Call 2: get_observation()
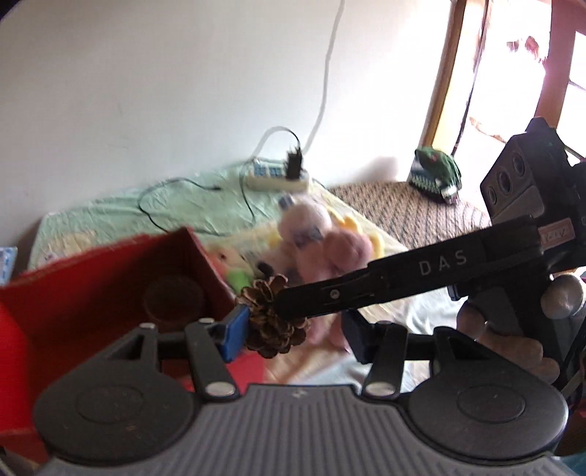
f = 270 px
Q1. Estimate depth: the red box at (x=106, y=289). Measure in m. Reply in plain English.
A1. That's 0.274m.

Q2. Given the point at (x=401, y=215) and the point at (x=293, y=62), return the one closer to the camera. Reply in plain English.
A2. I'd say the point at (x=293, y=62).

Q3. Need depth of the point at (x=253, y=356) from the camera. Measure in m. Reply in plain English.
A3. Approximately 0.211m.

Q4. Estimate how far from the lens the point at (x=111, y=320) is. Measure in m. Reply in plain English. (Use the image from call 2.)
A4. Its depth is about 0.300m.

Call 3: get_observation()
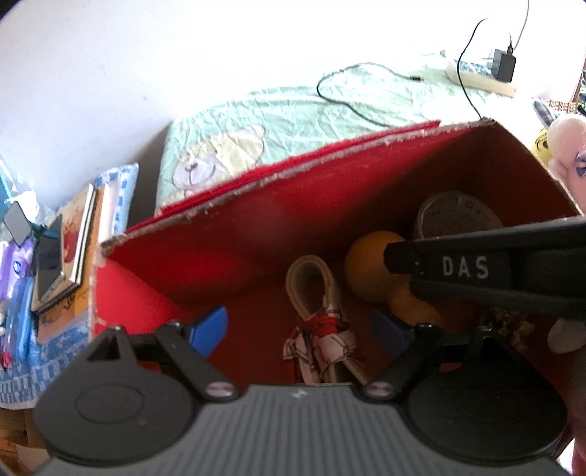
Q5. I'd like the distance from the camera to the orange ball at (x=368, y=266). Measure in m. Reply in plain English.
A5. Roughly 0.188m.

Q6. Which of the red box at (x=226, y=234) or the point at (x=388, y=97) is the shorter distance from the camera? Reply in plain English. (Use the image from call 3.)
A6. That's the red box at (x=226, y=234).

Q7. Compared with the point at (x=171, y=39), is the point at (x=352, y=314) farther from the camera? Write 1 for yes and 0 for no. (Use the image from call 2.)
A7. 0

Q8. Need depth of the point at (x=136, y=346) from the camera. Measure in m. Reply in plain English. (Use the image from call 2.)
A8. Roughly 0.077m from the viewpoint.

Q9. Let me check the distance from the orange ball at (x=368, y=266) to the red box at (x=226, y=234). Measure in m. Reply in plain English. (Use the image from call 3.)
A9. About 0.099m.

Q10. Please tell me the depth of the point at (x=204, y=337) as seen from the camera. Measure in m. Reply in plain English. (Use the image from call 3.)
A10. 0.110m or so.

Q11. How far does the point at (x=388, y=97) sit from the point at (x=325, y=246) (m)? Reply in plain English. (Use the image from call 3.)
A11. Best guess: 0.336m.

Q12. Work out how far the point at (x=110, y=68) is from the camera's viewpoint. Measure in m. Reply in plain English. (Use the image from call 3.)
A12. That's 0.328m.

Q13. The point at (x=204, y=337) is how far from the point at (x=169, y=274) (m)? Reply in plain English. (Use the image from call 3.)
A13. 0.087m

